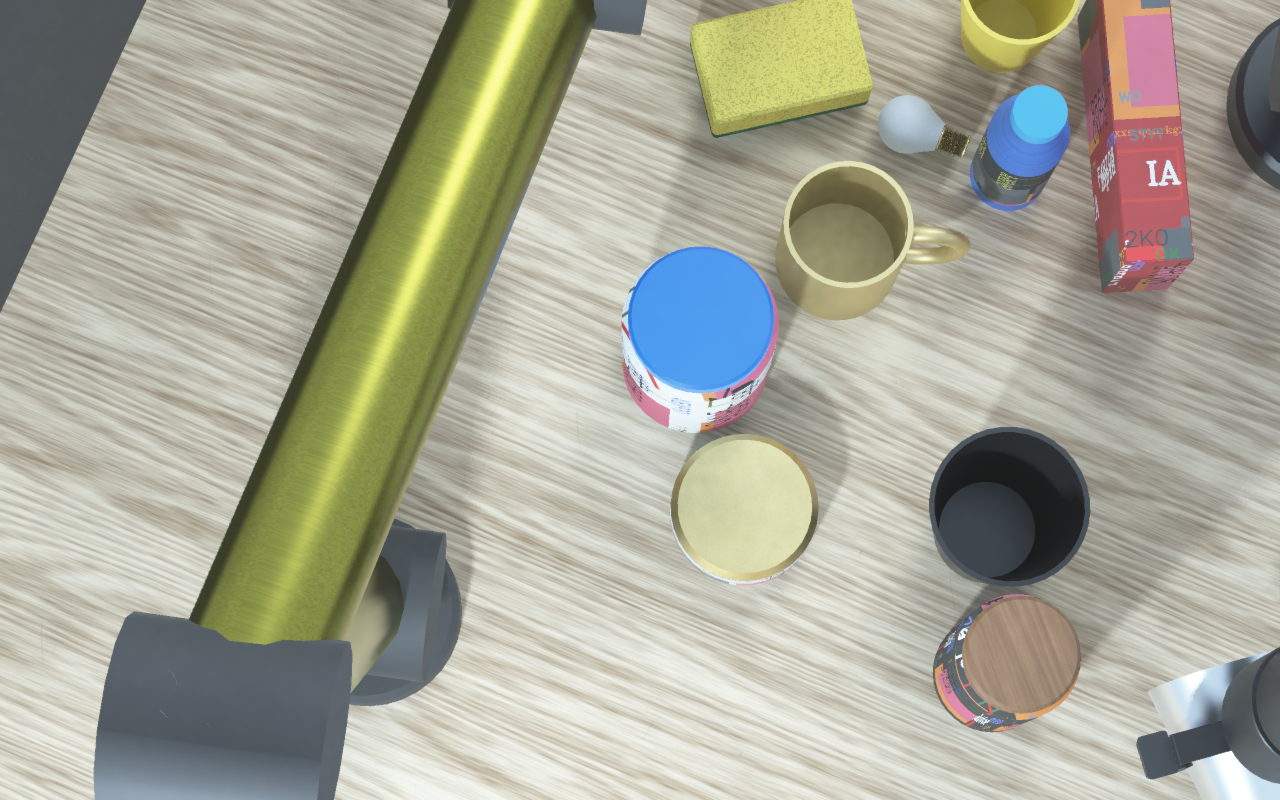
the mug located at (852, 240) depth (from camera)	181 centimeters
the bottle located at (1021, 148) depth (from camera)	170 centimeters
the jar located at (698, 339) observed depth	166 centimeters
distance from camera to point (1113, 730)	177 centimeters
point (675, 53) range from camera	183 centimeters
the bottle located at (1021, 148) to the bulb located at (917, 128) dist	11 centimeters
the bulb located at (917, 128) distance from lens	179 centimeters
